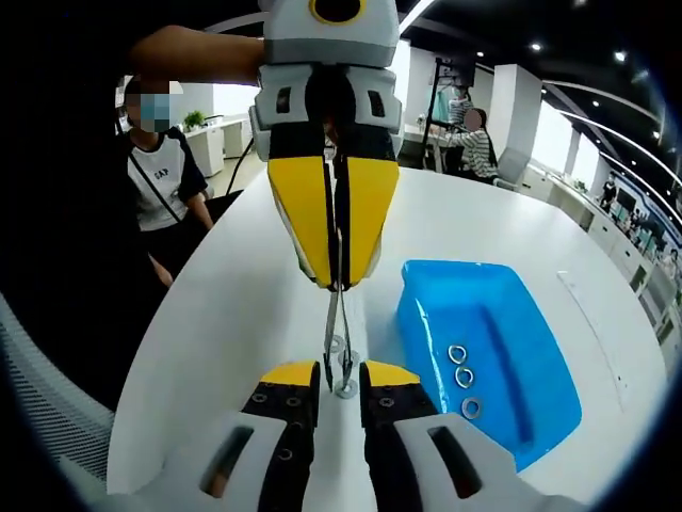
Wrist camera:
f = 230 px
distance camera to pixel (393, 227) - 31.9 cm
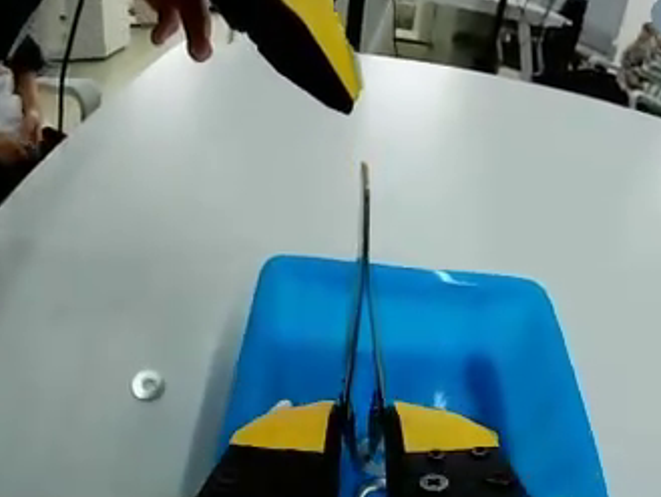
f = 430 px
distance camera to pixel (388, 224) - 28.3 cm
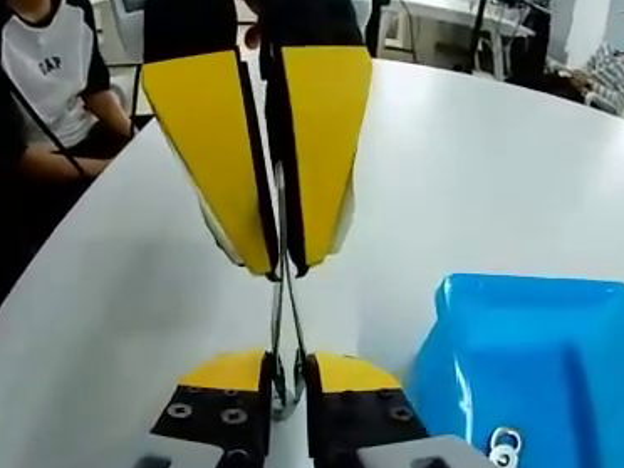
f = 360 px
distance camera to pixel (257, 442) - 6.6 cm
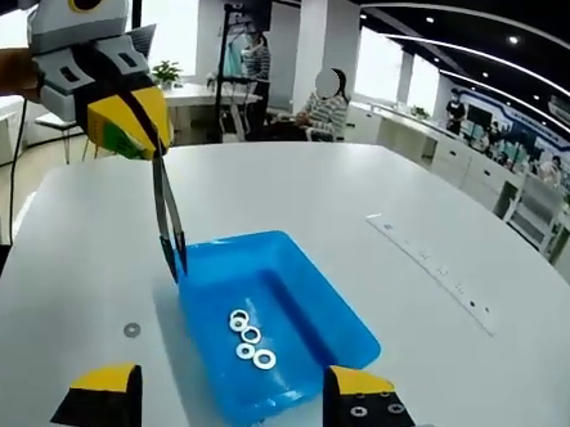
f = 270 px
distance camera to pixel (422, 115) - 467.9 cm
